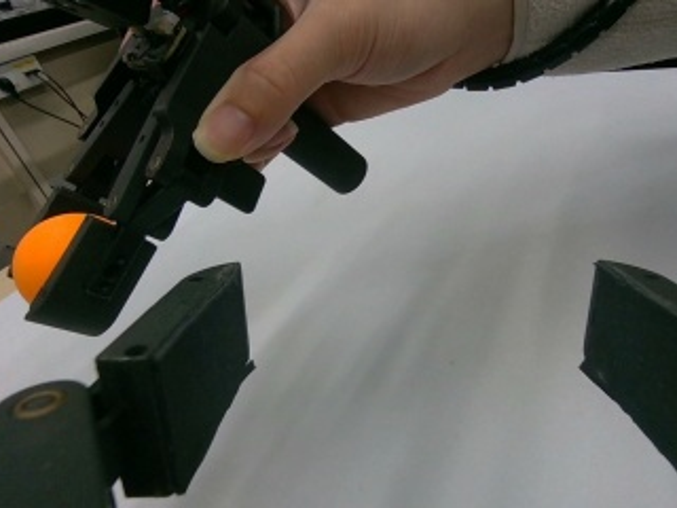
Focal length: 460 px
Along the depth axis, the point at (64, 104) lies beyond the point at (648, 121) by 96 cm.
The actual distance between the point at (267, 405) and the point at (648, 121) is close to 45 cm.
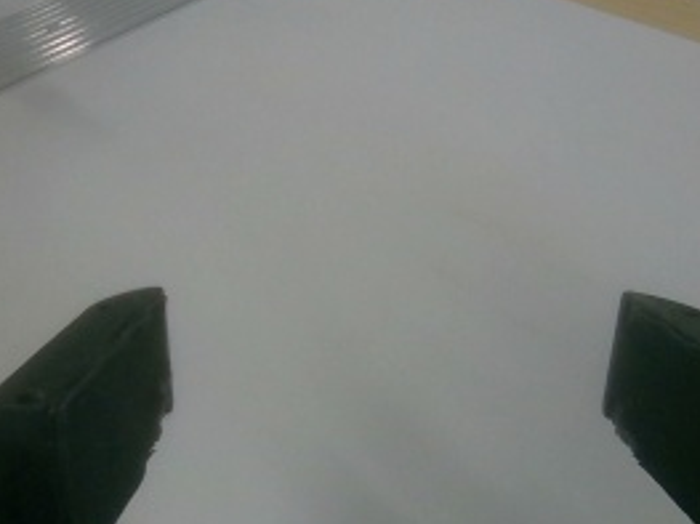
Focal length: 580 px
Along the depth axis, the point at (302, 102) lies beyond the point at (376, 437) by 13 cm.
The actual distance between the point at (342, 376) and the point at (376, 437) is close to 3 cm.
